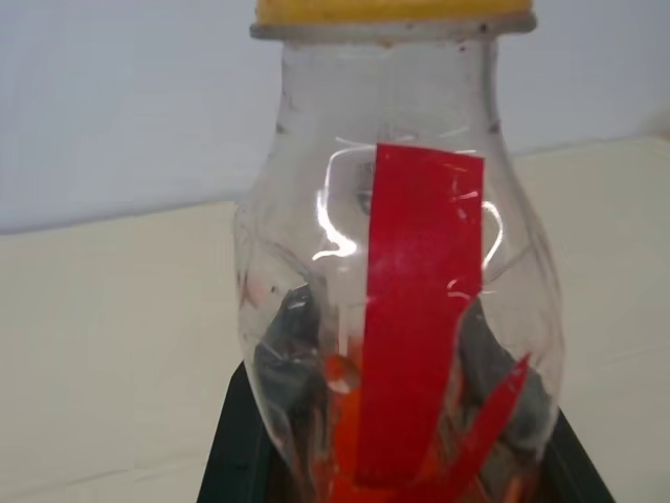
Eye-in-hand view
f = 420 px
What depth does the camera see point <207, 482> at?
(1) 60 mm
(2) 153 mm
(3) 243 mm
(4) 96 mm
(1) 60 mm
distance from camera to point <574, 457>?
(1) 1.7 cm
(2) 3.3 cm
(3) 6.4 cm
(3) 6.4 cm
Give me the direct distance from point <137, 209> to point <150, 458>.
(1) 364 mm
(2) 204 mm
(1) 364 mm
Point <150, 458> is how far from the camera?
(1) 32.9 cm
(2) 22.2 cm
(2) 22.2 cm
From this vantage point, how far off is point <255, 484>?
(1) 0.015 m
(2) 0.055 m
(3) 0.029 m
(2) 0.055 m
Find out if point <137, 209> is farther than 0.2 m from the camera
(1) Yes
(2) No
(1) Yes
